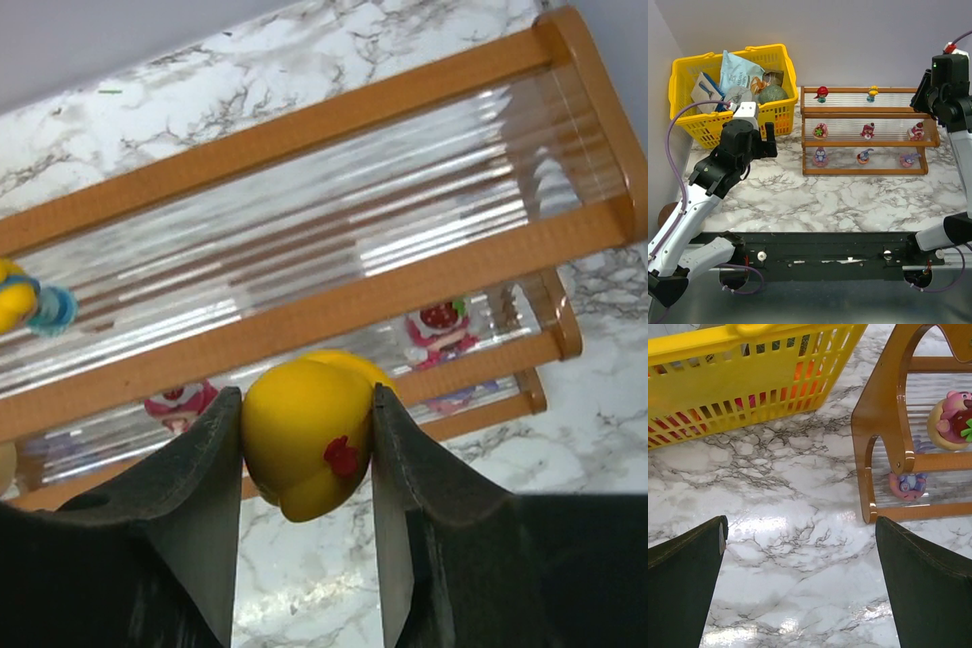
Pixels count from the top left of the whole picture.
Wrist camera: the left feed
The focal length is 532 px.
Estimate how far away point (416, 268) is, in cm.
22.6
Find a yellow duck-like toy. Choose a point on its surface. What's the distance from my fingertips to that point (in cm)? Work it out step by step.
Where the fingertips would meet: pixel (310, 397), depth ≈ 14.9 cm
Yellow duck-like toy: pixel (308, 432), depth ≈ 12.4 cm
Ahead = object depth − fingertip depth = 12.4 − 14.9 = -2.5 cm
Right of the fingertips ≈ 0.1 cm
Down from the fingertips ≈ 0.5 cm
Total distance = √(ahead² + right² + down²) = √((-2.5)² + 0.1² + 0.5²) = 2.6 cm
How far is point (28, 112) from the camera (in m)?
0.600
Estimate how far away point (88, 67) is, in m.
0.581
